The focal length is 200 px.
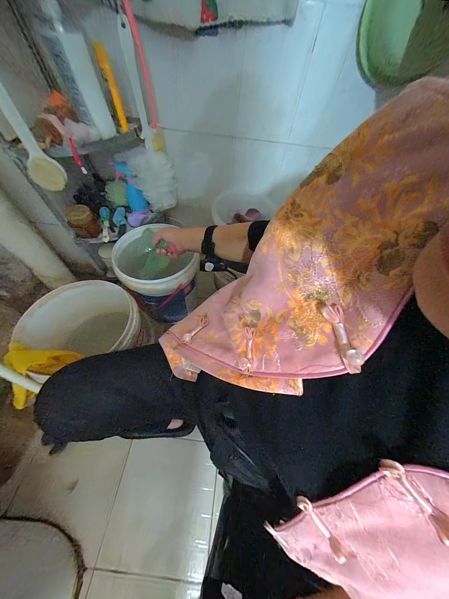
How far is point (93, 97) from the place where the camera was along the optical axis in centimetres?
55.2

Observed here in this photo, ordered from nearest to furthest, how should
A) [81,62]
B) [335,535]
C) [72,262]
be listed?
[335,535] < [81,62] < [72,262]

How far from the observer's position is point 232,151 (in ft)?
2.683

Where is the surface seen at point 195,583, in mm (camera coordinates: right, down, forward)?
(-77, 753, 521)

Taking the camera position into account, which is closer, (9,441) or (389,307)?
(389,307)

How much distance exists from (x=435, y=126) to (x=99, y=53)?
0.822 meters

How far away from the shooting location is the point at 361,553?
142mm

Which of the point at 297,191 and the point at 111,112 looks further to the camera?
the point at 111,112

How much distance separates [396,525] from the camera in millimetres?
127

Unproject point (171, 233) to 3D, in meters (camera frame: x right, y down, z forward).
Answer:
(-0.141, -0.176, 0.524)

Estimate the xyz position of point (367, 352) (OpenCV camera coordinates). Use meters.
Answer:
(0.092, 0.034, 0.127)

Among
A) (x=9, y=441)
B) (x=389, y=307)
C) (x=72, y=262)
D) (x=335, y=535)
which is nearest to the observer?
(x=389, y=307)

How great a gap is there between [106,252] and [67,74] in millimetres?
531

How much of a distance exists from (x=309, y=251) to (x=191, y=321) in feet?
0.571

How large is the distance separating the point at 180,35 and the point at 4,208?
2.466ft

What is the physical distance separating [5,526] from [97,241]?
2.925ft

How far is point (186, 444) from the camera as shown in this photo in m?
0.689

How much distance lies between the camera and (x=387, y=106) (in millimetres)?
131

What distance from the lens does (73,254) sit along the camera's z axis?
0.886 meters

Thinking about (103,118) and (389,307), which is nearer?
(389,307)

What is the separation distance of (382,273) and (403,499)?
0.143 m

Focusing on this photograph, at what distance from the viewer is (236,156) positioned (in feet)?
2.795

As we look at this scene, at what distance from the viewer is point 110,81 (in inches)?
22.30
